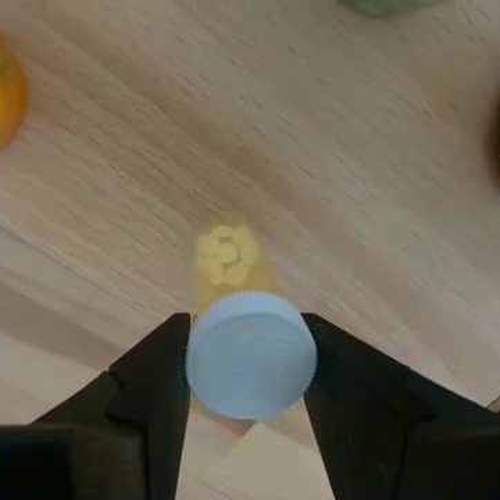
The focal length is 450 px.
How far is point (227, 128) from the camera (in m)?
0.144
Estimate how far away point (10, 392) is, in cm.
22.4
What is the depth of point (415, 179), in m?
0.156
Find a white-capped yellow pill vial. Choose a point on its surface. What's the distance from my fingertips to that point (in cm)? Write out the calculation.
Where the fingertips would meet: pixel (248, 331), depth ≈ 10.9 cm
White-capped yellow pill vial: pixel (252, 360), depth ≈ 8.9 cm
Ahead = object depth − fingertip depth = 8.9 − 10.9 = -2.0 cm
Right of the fingertips ≈ -0.1 cm
Down from the fingertips ≈ 0.2 cm
Straight-line distance = √(ahead² + right² + down²) = √((-2.0)² + (-0.1)² + 0.2²) = 2.0 cm
